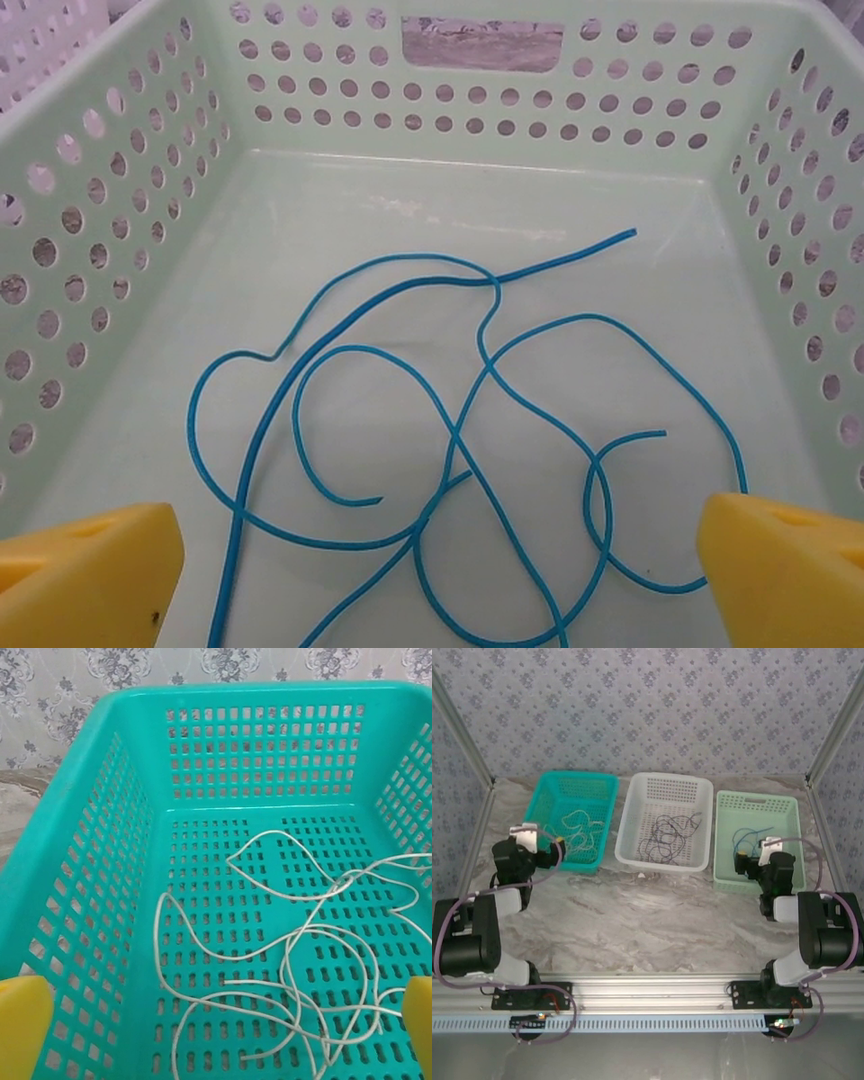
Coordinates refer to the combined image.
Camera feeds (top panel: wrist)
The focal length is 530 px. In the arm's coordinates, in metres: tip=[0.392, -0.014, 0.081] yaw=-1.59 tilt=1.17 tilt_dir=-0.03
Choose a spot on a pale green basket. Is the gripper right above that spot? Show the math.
Pale green basket: pixel (108, 203)
Where the gripper would land: (437, 610)
Gap right in the picture ≈ -0.109 m
Gap up in the picture ≈ 0.114 m
Picture right, in the arm's axes = (cos(yaw), sin(yaw)) = (cos(-1.59), sin(-1.59)) = (-0.019, -1.000)
Picture up, in the arm's axes = (-sin(yaw), cos(yaw)) = (1.000, -0.019)
Move = gap right * picture right + gap up * picture up = -0.109 * (-0.019, -1.000) + 0.114 * (1.000, -0.019) = (0.116, 0.107) m
New position = tip + move = (0.392, -0.014) + (0.116, 0.107) = (0.508, 0.093) m
Distance to move = sqrt(0.116^2 + 0.107^2) = 0.158 m
Lined up (within 0.02 m)? 0.158 >= 0.02, so no
